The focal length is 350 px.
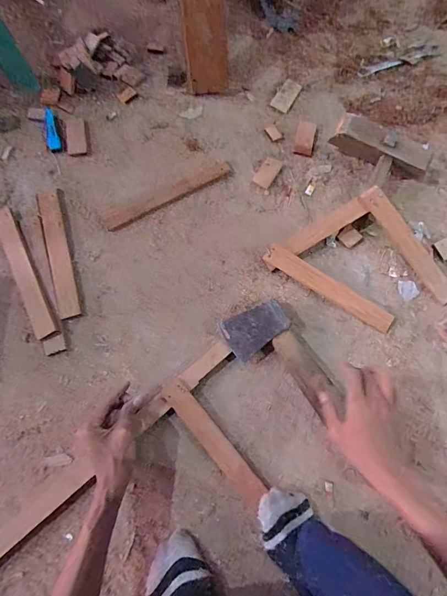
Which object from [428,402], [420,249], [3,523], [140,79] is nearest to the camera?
[3,523]

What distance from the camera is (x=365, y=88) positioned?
29.30 inches

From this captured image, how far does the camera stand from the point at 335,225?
656mm

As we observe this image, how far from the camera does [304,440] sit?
1.850 feet

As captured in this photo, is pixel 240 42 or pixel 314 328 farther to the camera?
pixel 240 42

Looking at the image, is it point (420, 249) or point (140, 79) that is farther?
point (140, 79)

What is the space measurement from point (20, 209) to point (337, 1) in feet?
2.729

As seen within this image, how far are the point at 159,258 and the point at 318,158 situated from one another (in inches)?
15.05

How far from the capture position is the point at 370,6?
805 millimetres

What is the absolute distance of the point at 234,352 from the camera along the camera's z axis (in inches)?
22.74

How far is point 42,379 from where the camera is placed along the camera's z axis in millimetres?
561

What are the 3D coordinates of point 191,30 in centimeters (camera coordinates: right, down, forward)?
(-6.2, -51.3, 67.3)

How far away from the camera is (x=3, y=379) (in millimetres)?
555

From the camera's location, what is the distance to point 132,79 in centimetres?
73.1

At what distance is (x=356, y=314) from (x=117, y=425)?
1.418ft

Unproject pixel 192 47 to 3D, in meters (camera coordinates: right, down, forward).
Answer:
(-0.061, -0.493, 0.690)

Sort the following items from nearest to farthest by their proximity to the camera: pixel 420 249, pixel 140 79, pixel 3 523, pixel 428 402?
pixel 3 523 < pixel 428 402 < pixel 420 249 < pixel 140 79

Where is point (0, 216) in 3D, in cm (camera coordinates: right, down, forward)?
(-38.1, -13.9, 59.9)

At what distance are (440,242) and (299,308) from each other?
29.4 cm

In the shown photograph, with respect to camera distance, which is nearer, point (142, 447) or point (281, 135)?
point (142, 447)

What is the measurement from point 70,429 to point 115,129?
1.843 feet

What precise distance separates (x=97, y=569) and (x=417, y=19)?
1183 mm

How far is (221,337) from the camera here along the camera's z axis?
1.917 ft
